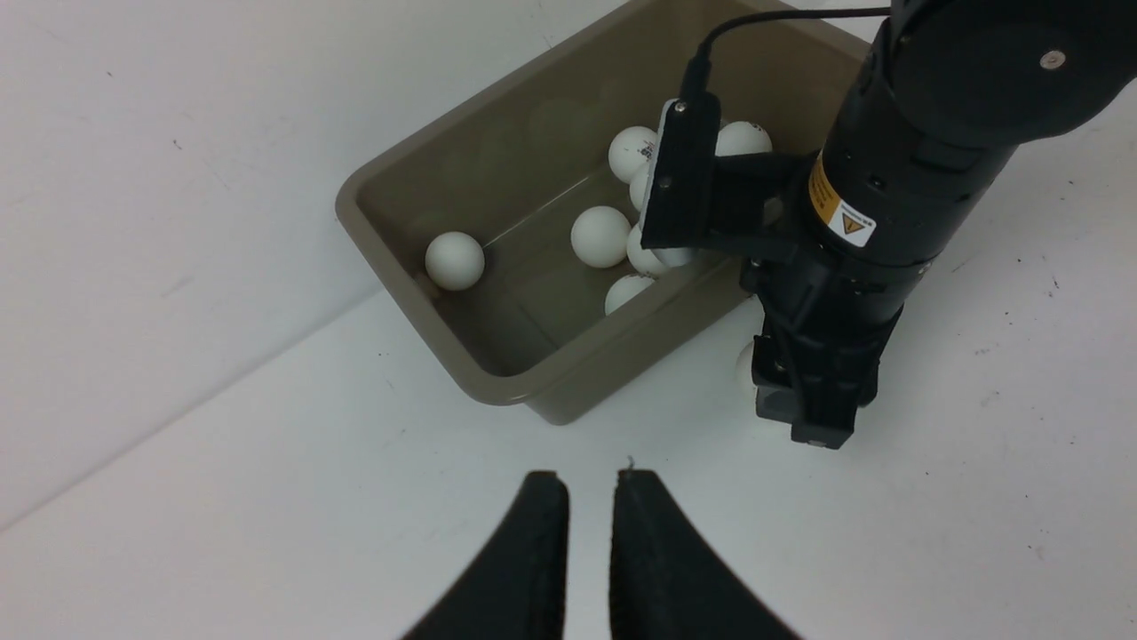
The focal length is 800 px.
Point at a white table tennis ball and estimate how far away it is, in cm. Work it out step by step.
Pixel: (601, 228)
Edges: (600, 206), (600, 268)
Size in the image = 268 - 206 = 62 px
True size: about 3.9 cm
Depth = focal length * true size / size in the image = 800 * 3.9 / 62 = 50.3 cm
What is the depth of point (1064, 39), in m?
0.205
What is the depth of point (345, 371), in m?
0.539
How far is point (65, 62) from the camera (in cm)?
39.3
